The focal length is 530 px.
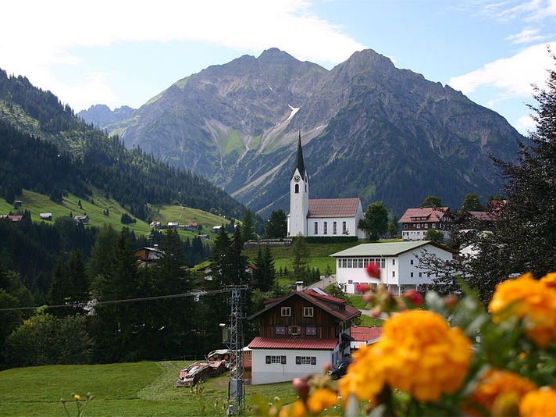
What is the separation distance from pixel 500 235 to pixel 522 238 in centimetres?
180

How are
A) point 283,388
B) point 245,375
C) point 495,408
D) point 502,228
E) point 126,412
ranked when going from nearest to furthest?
point 495,408 < point 502,228 < point 126,412 < point 283,388 < point 245,375

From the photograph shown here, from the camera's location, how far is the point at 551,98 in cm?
1762

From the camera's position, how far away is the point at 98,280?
69.6 m

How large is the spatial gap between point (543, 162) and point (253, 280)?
5663cm

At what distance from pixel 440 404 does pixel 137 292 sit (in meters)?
60.5

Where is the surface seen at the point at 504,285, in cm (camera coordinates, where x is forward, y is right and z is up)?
(241, 104, -35)

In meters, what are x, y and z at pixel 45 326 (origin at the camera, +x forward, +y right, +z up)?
(52.20, -22.69, -11.48)

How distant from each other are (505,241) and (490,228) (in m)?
2.36

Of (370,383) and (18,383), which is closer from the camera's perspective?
(370,383)

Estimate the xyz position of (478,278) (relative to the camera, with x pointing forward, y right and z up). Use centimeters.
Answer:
(1728, 658, -230)

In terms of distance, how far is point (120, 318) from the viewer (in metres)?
57.3

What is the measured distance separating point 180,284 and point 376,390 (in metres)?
63.4

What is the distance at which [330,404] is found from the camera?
2.41m

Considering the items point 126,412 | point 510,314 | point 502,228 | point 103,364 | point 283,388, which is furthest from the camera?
point 103,364

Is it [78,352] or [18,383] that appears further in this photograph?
[78,352]

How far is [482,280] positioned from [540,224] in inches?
99.2

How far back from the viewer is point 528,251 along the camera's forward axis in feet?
51.1

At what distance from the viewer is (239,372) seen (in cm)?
2909

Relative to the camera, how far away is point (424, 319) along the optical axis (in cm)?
198

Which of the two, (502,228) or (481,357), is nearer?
(481,357)

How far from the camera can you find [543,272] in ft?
48.7

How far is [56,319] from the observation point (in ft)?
176
